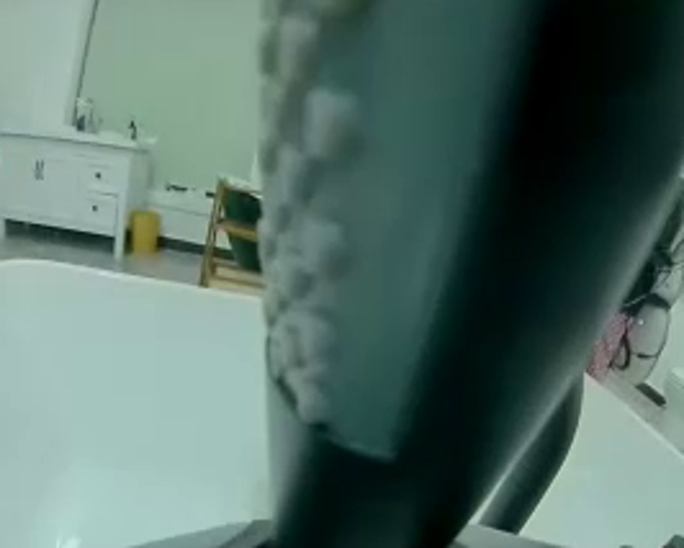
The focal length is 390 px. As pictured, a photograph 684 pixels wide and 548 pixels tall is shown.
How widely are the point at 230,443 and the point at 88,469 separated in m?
0.33

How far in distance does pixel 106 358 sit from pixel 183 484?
1.099 feet

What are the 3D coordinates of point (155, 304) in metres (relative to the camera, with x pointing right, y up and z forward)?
(-0.388, -0.056, 0.759)

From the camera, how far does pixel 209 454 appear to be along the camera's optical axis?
31.21 inches

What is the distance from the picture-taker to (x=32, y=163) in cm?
208.1

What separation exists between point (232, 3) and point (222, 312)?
111.77 inches

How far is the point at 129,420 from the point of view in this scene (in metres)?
0.74

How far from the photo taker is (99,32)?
2437 mm

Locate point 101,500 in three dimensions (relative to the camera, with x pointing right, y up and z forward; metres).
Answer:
(-0.510, -0.463, 0.646)

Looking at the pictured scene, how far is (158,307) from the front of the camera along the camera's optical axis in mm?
760

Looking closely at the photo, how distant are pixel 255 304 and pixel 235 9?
9.211 feet

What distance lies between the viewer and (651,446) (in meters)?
0.67

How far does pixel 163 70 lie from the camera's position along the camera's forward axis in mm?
2639

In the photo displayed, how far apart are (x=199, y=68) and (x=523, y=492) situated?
3233 mm

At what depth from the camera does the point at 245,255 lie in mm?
2374

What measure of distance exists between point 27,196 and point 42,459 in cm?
226.2

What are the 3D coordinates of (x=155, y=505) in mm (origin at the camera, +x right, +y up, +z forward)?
(-402, -487, 685)

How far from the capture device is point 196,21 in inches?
102.26
